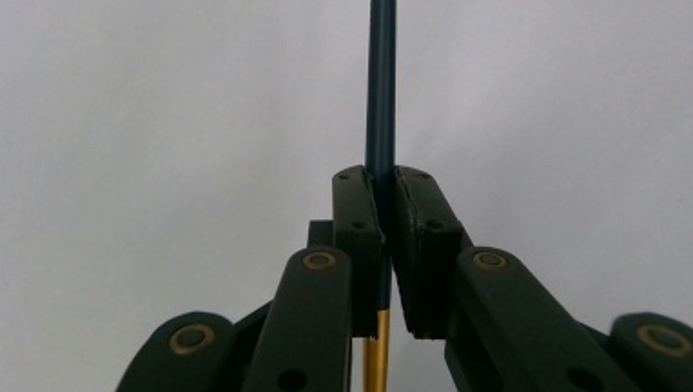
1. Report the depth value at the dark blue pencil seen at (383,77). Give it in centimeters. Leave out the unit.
8.8
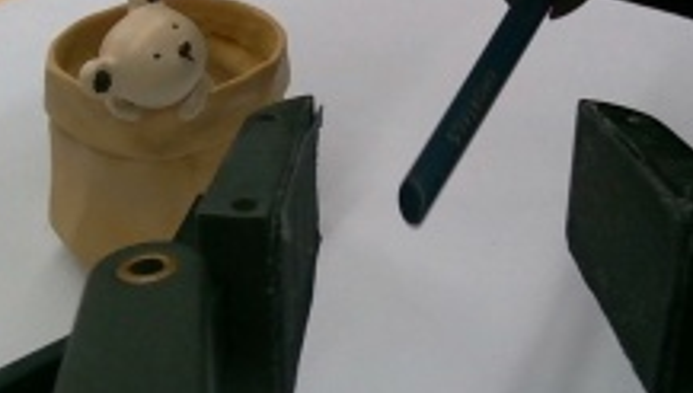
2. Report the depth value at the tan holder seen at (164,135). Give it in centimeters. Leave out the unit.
19.9
